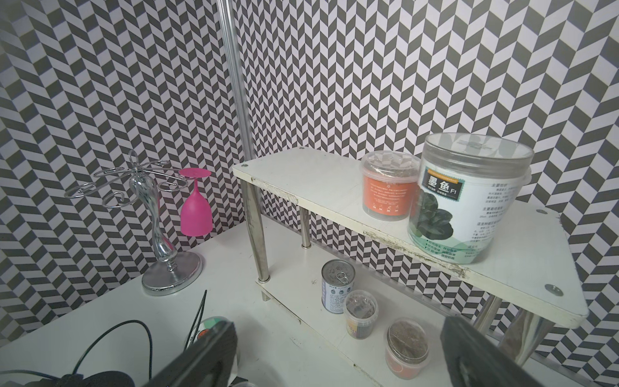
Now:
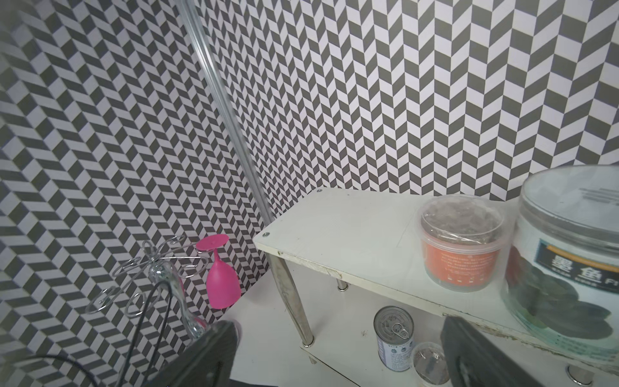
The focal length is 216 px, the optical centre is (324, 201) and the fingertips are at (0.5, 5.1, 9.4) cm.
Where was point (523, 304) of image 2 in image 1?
[413, 222]
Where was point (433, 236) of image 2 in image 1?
[368, 169]
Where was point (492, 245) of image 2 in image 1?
[404, 178]
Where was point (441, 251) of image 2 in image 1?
[370, 180]
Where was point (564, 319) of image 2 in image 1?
[431, 225]
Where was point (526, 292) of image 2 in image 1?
[416, 211]
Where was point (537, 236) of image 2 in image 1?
[425, 165]
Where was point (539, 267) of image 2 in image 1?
[422, 188]
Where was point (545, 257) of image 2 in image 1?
[426, 179]
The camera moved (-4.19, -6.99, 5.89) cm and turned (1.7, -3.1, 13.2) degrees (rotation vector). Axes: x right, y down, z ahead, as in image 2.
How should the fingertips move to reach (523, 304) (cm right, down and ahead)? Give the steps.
Match in image 1: (413, 222)
Lens distortion: small
Corrected for the turn = (413, 222) rotated by (-1.7, 3.1, -13.2) degrees = (430, 206)
Parallax in y = 206 - 304 = -98 px
Pixels from centre = 206 - 201 = 5 px
Depth = (focal length · move down - pixels from centre · move ahead) / parallax = (216 · (-6.99) - 5 · 5.89) / (-98) = (-1509.84 - 29.45) / (-98) = -1539.29 / (-98) = 15.7 cm
Right of the camera ≈ 14.4 cm
Down from the camera ≈ 6.9 cm
Offset = (right, down, depth) - fingertips = (14.4, 6.9, 15.7) - (0.5, 5.1, 9.4) = (13.9, 1.8, 6.3) cm
Is that point where the fingertips would close? no
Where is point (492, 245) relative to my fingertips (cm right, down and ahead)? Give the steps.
Match in image 1: (404, 178)
Lens distortion: small
Corrected for the turn = (404, 178) rotated by (-1.7, 3.1, -13.2) degrees = (410, 165)
Parallax in x = 410 - 492 = -82 px
Pixels from centre = 410 - 324 = 86 px
Depth = (focal length · move right - pixels from centre · move ahead) / parallax = (216 · (-4.19) - 86 · 5.89) / (-82) = (-905.04 - 506.54) / (-82) = -1411.58 / (-82) = 17.2 cm
Right of the camera ≈ 13.3 cm
Down from the camera ≈ 3.2 cm
Offset = (right, down, depth) - fingertips = (13.3, 3.2, 17.2) - (0.5, 5.1, 9.4) = (12.8, -1.9, 7.8) cm
Is that point where the fingertips would close? no
